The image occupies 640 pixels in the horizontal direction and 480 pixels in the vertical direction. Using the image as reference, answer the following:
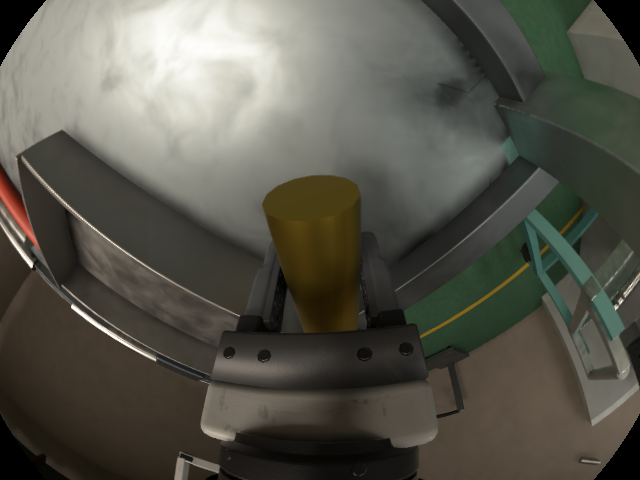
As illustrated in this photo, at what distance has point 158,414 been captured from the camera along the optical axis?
3.060m

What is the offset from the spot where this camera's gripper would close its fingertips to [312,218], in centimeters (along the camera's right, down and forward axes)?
(-0.4, -1.1, -5.8)

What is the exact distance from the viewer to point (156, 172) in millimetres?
155

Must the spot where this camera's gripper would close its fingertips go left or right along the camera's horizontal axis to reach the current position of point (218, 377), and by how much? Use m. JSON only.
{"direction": "left", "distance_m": 0.034}

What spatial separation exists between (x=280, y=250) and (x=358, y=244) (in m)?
0.033

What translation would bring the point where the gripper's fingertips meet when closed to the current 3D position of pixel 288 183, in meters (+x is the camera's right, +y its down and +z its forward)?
(-0.016, -0.030, -0.033)

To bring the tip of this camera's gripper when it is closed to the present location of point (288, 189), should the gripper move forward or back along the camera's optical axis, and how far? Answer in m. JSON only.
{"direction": "back", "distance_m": 0.038}

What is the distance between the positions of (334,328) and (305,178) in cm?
8.2

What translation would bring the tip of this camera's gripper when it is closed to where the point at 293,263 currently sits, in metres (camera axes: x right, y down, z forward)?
(-0.012, 0.006, -0.044)

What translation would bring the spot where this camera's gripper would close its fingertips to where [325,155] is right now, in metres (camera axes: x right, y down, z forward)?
(0.002, -0.065, 0.021)

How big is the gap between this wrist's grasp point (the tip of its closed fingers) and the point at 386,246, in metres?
0.097

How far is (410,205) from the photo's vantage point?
0.175 metres

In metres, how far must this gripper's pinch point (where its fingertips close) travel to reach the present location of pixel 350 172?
0.066

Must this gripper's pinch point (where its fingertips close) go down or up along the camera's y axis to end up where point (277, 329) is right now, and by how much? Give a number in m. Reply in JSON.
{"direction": "down", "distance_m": 0.037}

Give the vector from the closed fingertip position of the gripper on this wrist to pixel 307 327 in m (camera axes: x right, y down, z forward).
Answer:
(-0.009, 0.049, -0.006)

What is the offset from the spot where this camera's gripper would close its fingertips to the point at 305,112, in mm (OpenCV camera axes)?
(-12, -90, 2)

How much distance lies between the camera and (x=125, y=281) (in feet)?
0.829

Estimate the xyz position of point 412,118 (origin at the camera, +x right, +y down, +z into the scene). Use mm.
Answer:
(66, -86, 130)

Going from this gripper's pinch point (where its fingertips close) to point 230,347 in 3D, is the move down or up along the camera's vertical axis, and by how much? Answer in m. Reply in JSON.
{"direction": "down", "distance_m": 0.033}

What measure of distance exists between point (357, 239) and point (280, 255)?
1.28 inches
